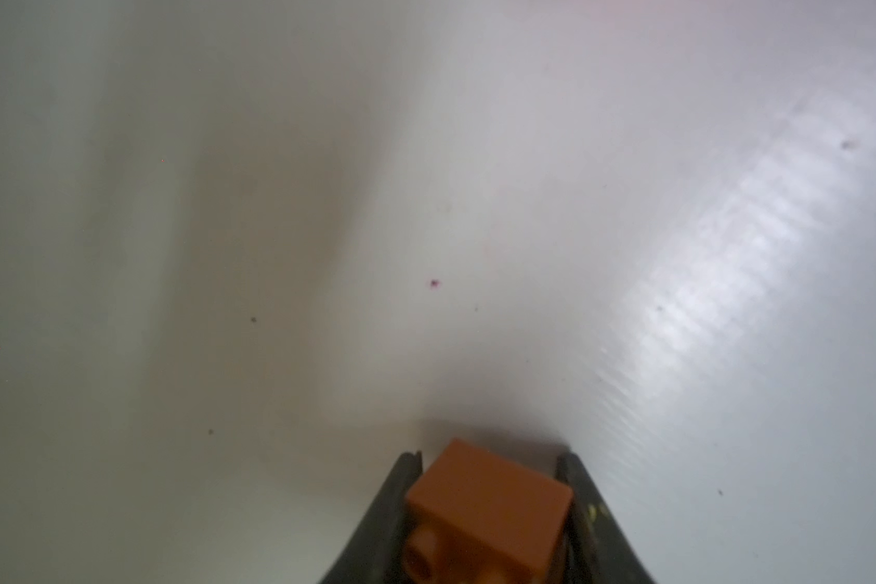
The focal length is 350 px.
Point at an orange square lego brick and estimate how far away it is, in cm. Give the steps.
Position in the image: (488, 510)
Endpoints: (409, 511), (564, 520)
Apparent span = √((564 - 409)² + (520 - 511)²) = 155 px
Actual span ≈ 3.1 cm
Distance = focal length · actual span / apparent span = 350 · 3.1 / 155 = 7.0 cm
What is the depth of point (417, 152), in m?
0.076
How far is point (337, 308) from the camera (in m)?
0.090
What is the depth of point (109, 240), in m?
0.094
